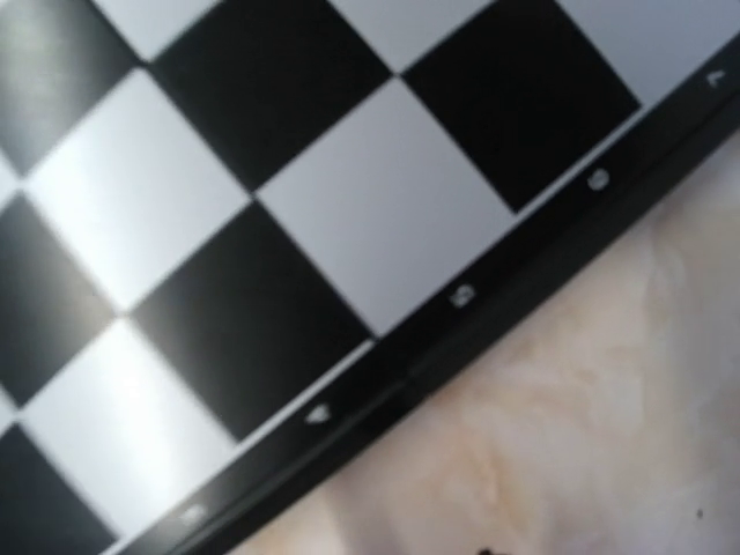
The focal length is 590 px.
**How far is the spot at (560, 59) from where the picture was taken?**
About 9.7 cm.

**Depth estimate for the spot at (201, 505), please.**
About 10.4 cm.

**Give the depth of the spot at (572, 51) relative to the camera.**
About 9.6 cm.

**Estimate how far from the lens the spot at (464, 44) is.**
About 9.7 cm.

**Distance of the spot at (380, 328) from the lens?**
About 10.1 cm.

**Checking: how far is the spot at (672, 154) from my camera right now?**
About 9.8 cm.

